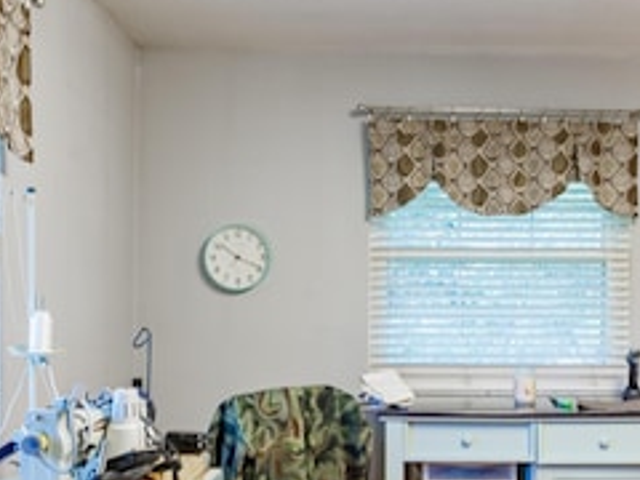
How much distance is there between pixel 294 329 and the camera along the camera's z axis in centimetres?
343

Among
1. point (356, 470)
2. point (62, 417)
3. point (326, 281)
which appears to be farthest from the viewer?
point (326, 281)

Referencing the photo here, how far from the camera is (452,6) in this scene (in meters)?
2.93

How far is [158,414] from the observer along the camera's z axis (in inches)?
136

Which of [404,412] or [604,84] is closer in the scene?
[404,412]

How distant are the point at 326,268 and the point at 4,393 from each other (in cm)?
159

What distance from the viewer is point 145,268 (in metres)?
3.47

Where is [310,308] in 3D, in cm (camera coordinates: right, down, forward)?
(-3, 30, 343)

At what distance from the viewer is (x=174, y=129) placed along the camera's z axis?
352 cm

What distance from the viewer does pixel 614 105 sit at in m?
3.47

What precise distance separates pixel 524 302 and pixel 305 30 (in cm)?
147

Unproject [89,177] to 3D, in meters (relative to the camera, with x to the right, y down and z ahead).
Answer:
(-0.81, -0.21, 2.87)

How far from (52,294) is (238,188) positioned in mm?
1162

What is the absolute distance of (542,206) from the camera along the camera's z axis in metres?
3.39

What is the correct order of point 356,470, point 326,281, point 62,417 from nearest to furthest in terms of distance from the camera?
point 62,417 → point 356,470 → point 326,281

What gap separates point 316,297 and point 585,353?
1208mm

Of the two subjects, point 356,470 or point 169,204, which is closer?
point 356,470

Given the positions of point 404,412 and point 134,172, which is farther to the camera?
point 134,172

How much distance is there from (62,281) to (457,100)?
1835mm

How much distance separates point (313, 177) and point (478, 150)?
723 millimetres

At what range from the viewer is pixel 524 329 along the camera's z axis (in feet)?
11.1

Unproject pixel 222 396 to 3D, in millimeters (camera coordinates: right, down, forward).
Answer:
(-418, 689, 3426)

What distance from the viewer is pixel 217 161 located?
11.5 ft
